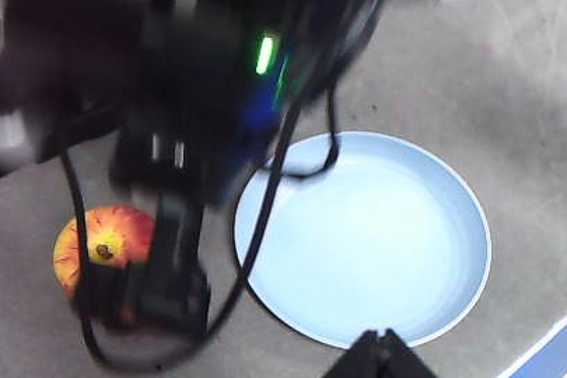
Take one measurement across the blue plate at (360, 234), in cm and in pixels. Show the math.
True size ≈ 17.6 cm
Edge pixels: (270, 214), (487, 279)
Size in the image = √((487 − 270)² + (279 − 214)²) = 227 px
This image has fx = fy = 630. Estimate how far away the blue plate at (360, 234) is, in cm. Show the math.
Depth = focal length × true size / size in the image = 630 × 17.6 / 227 = 48.8 cm
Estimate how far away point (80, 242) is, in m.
0.40
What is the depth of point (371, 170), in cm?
53.8
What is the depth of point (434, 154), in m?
0.57
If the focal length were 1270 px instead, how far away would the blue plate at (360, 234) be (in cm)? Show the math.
Depth = focal length × true size / size in the image = 1270 × 17.6 / 227 = 98.5 cm
